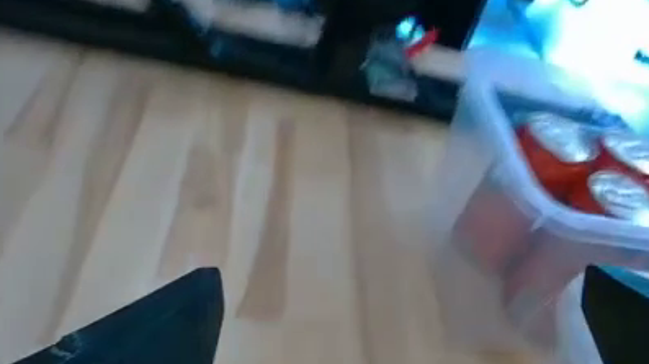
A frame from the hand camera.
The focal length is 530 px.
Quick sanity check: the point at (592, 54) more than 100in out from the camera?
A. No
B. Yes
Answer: B
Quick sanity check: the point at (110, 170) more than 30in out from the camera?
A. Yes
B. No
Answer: B
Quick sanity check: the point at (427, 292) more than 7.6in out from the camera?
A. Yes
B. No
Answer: A
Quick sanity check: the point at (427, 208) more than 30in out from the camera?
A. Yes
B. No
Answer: B
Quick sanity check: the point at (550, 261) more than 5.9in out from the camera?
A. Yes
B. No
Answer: A
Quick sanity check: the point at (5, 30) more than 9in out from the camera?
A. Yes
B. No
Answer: A
